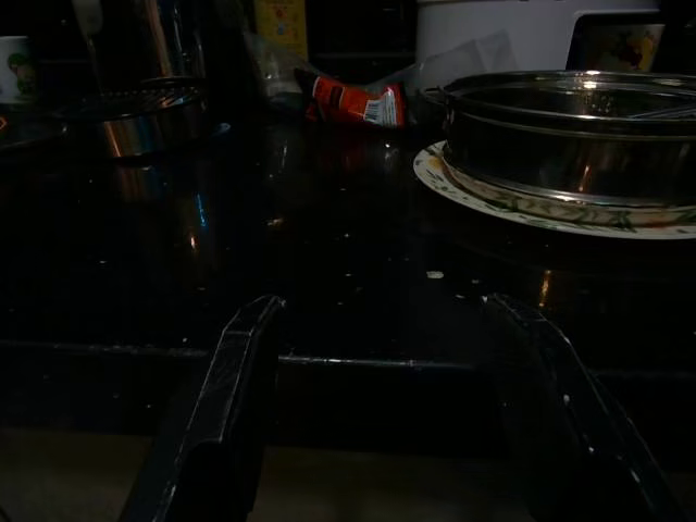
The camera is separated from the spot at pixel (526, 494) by 7.8 centimetres.
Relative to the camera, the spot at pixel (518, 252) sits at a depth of 21.0 centimetres.
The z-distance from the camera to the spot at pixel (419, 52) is 48.9 centimetres.
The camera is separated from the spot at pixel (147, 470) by 6.0 centimetres.
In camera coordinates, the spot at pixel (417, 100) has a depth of 40.0 centimetres.
